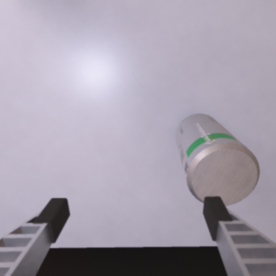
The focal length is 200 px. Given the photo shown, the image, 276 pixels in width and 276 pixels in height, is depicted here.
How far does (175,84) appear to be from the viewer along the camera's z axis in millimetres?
266

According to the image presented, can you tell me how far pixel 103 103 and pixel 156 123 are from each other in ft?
0.26

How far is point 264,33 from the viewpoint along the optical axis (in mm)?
236

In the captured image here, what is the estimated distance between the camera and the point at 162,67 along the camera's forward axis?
26.0 centimetres

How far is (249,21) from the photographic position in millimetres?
233

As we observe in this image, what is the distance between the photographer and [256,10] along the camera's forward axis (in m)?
0.23

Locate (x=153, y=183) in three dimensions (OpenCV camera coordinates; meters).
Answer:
(0.025, 0.074, 0.320)

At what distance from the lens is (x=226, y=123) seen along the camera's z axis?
277 millimetres

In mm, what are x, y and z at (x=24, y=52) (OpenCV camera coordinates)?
(-146, -111, 271)

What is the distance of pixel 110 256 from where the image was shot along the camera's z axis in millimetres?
593

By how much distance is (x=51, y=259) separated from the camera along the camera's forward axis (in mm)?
603

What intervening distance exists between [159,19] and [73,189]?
0.28 meters

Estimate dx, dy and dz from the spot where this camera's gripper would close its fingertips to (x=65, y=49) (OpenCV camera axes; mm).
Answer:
(-92, -159, 129)

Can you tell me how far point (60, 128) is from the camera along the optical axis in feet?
0.99

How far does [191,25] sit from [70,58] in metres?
0.16

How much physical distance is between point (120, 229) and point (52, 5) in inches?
13.66

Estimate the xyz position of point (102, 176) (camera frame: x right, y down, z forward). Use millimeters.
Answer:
(-57, 61, 324)

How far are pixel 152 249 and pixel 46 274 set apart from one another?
0.29 meters

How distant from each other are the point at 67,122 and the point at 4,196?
0.18 meters
